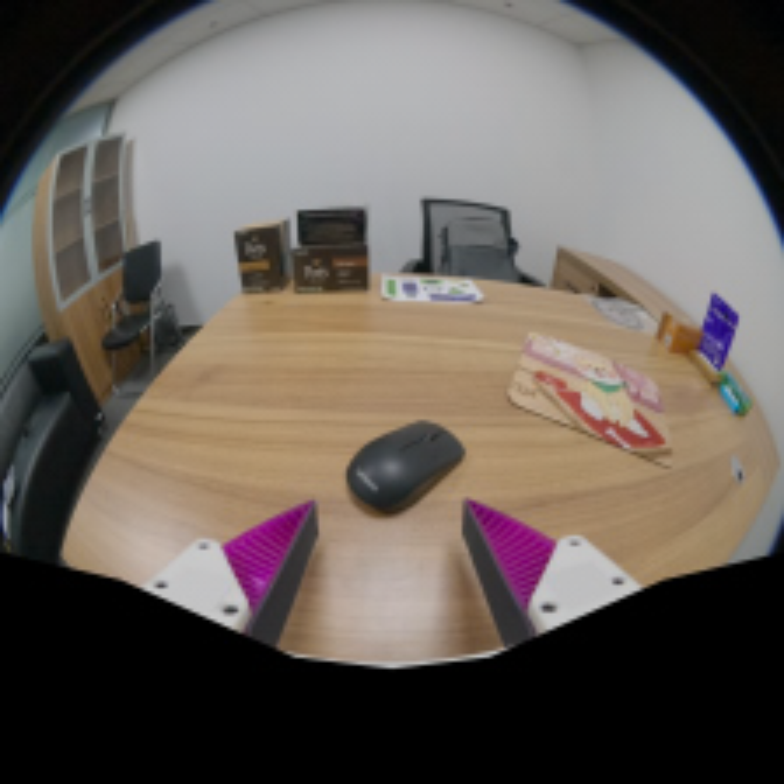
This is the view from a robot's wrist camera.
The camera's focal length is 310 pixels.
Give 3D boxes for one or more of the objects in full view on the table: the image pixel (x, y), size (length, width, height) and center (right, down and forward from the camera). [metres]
- black computer mouse: [393, 470]; [0.098, 0.054, 0.030]; [0.013, 0.061, 0.249] m

